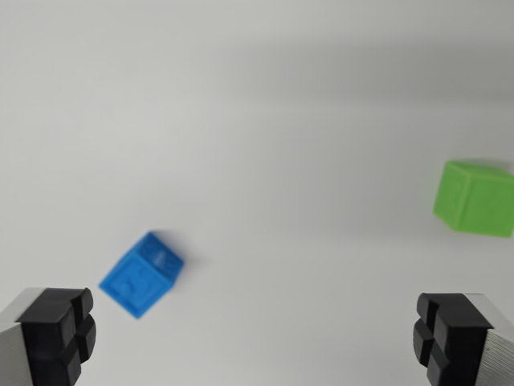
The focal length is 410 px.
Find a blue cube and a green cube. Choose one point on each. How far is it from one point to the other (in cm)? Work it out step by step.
Blue cube: pixel (141, 274), depth ≈ 40.4 cm
Green cube: pixel (475, 198), depth ≈ 37.0 cm
Offset in the image plane ≈ 32.1 cm
Depth offset = 40.4 − 37.0 = 3.4 cm
Distance = √(offset in the image plane² + depth offset²) = √(32.1² + 3.4²) = 32.3 cm
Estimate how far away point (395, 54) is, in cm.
38.7
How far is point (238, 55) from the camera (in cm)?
39.2
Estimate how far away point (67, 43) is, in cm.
39.5
